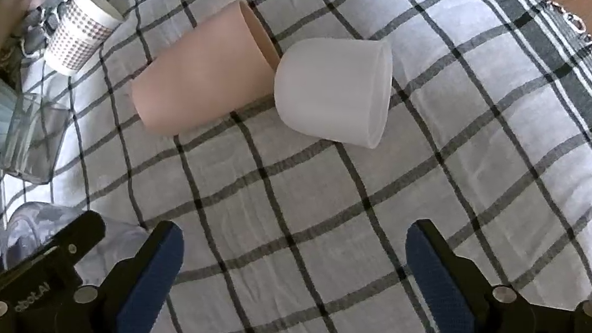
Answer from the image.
I need the length of the pink cup at (219, 68). Reply in plain English.
=> The estimated length of the pink cup at (219, 68) is 0.115 m.
Measure how far the white cup at (331, 85) and the houndstooth paper cup at (89, 20) are from each other. Reply in plain English.
=> The white cup at (331, 85) and the houndstooth paper cup at (89, 20) are 0.293 m apart.
What's the distance to the white cup at (331, 85) from the camera position? Reply in plain English.
=> The camera sees the white cup at (331, 85) at a depth of 0.197 m.
